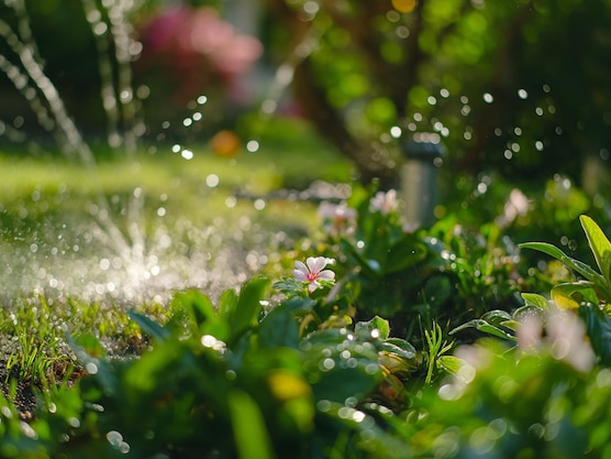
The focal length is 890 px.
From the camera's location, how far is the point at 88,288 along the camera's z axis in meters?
2.55

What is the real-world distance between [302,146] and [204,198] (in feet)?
18.7

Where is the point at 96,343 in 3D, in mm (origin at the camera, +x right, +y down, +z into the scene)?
(-357, 195, 1514)

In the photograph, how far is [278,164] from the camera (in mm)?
8220

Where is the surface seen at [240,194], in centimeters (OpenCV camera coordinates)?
(-40, -21, 540)

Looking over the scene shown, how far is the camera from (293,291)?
6.36 feet

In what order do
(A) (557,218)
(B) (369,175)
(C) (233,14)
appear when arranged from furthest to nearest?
(C) (233,14) > (B) (369,175) > (A) (557,218)

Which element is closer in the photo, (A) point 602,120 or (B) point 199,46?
(A) point 602,120

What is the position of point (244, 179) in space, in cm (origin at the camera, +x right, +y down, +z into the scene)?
(-45, -36, 649)

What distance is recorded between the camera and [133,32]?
9431 millimetres

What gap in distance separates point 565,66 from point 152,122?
4721mm

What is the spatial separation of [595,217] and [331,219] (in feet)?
3.18

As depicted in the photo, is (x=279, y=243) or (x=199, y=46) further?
(x=199, y=46)

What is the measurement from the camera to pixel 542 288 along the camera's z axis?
8.24 ft

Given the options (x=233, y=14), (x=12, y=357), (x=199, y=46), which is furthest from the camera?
(x=233, y=14)

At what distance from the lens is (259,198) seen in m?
5.27

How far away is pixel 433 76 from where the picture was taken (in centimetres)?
661

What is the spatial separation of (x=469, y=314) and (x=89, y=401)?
1.19 m

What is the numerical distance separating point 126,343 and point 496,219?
1.94 metres

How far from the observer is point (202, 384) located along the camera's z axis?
1284 mm

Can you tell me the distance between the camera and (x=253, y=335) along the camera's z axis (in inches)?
60.9

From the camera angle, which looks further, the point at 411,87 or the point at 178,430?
the point at 411,87

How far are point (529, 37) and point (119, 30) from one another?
5.28 metres
